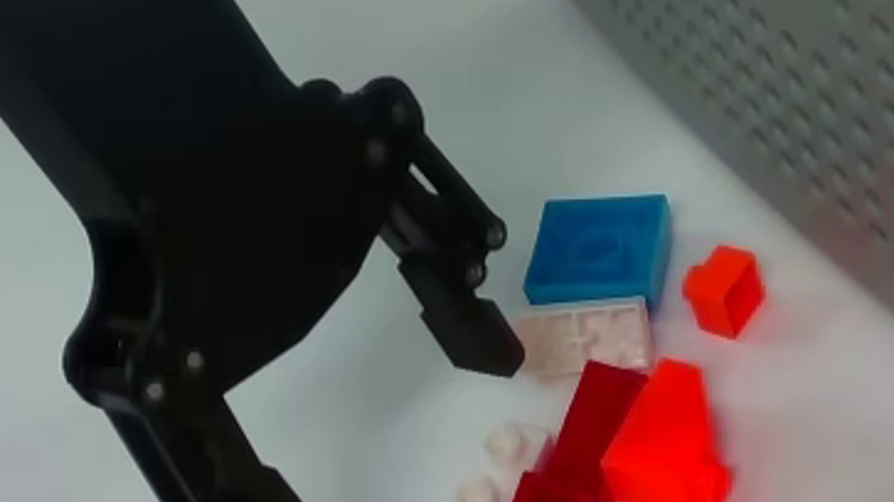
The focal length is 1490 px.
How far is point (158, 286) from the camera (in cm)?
27.2
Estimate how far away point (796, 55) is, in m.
0.30
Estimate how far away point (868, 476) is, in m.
0.32
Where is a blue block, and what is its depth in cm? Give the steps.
Pixel: (604, 249)
Edges: (535, 245), (668, 254)
Size in the image = √((668 − 535)² + (254 − 245)²) = 133 px
Actual size ≈ 3.3 cm
Distance = focal length × actual size ÷ size in the image = 1490 × 3.3 ÷ 133 = 37.0 cm
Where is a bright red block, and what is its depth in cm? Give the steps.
Pixel: (725, 291)
Edges: (695, 316), (756, 270)
Size in the image = √((756 − 695)² + (316 − 270)²) = 76 px
Actual size ≈ 1.8 cm
Distance = focal length × actual size ÷ size in the image = 1490 × 1.8 ÷ 76 = 35.3 cm
